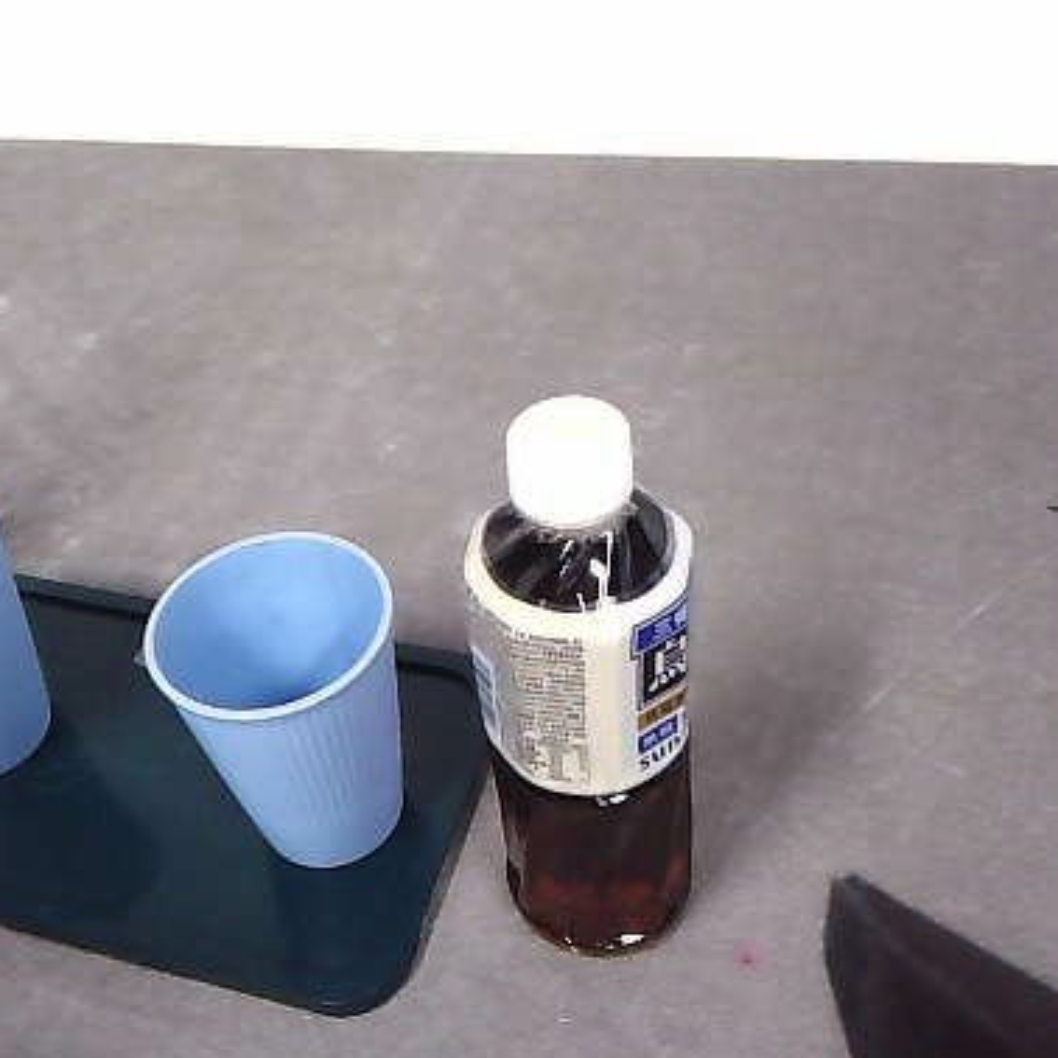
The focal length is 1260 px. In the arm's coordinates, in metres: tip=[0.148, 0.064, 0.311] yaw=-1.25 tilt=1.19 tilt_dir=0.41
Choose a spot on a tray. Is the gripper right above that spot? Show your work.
Tray: at (127, 877)
Where the gripper would land: below the image
Gap right in the image ≈ -0.157 m
Gap up in the image ≈ 0.207 m
Image right, in the arm's axes = (cos(yaw), sin(yaw)) = (cos(-1.25), sin(-1.25)) = (0.315, -0.949)
Image up, in the arm's axes = (-sin(yaw), cos(yaw)) = (0.949, 0.315)
Move = gap right * image right + gap up * image up = -0.157 * (0.315, -0.949) + 0.207 * (0.949, 0.315) = (0.147, 0.214) m
New position = tip + move = (0.148, 0.064) + (0.147, 0.214) = (0.295, 0.278) m
Distance to move = sqrt(0.147^2 + 0.214^2) = 0.260 m
Lined up (within 0.02 m)? 0.260 >= 0.02, so no
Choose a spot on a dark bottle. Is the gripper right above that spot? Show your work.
Dark bottle: at (594, 687)
Where the gripper would land: below the image
Gap right in the image ≈ 0.024 m
Gap up in the image ≈ 0.158 m
Image right, in the arm's axes = (cos(yaw), sin(yaw)) = (cos(-1.25), sin(-1.25)) = (0.315, -0.949)
Image up, in the arm's axes = (-sin(yaw), cos(yaw)) = (0.949, 0.315)
Move = gap right * image right + gap up * image up = 0.024 * (0.315, -0.949) + 0.158 * (0.949, 0.315) = (0.158, 0.027) m
New position = tip + move = (0.148, 0.064) + (0.158, 0.027) = (0.306, 0.091) m
Distance to move = sqrt(0.158^2 + 0.027^2) = 0.160 m
Lined up (within 0.02 m)? 0.160 >= 0.02, so no
